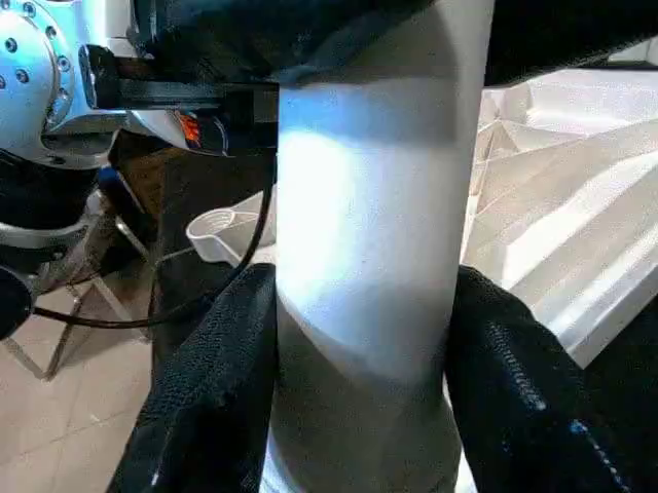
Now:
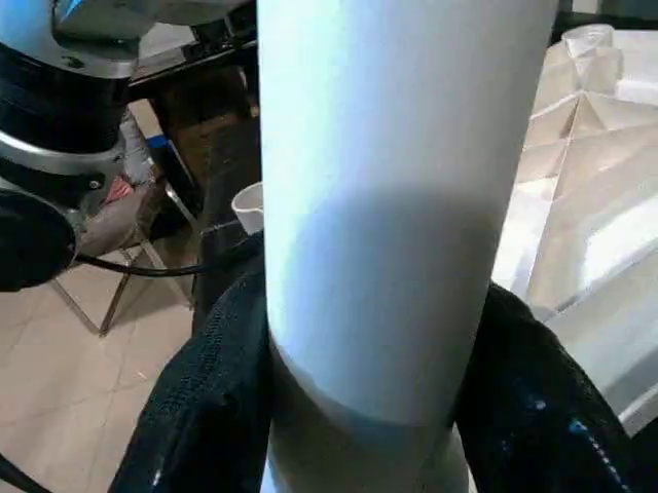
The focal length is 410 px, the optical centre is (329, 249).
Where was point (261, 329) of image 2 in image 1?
on the gripper
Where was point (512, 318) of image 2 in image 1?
on the gripper
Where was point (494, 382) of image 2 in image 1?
on the gripper
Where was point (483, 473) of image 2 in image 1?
on the gripper
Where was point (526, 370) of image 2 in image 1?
on the gripper
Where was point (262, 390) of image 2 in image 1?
on the gripper
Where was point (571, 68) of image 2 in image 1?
[489, 98]
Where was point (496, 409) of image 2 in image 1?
on the gripper
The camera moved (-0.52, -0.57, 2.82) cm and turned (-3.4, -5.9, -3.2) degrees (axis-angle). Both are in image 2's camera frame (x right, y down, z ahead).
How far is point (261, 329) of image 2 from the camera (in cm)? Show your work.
In image 1: it moves with the camera, so can't triangulate
Depth by eye ≈ 7.8 cm
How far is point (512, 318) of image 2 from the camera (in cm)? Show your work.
In image 1: it moves with the camera, so can't triangulate
Depth by eye ≈ 7.7 cm
